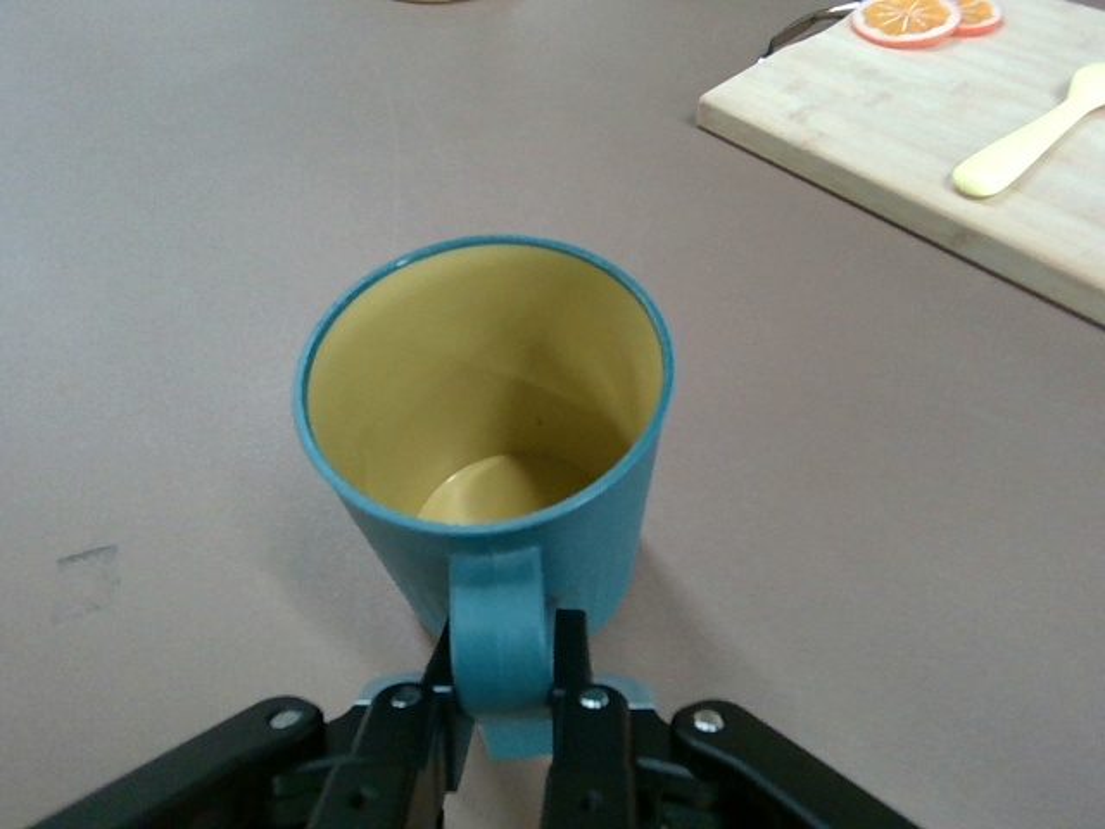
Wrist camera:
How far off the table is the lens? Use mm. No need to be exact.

208

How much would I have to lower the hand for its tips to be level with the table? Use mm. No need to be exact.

39

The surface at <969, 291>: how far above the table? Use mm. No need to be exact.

0

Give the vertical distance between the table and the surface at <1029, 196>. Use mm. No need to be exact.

16

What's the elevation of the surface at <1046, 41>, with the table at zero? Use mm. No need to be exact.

16

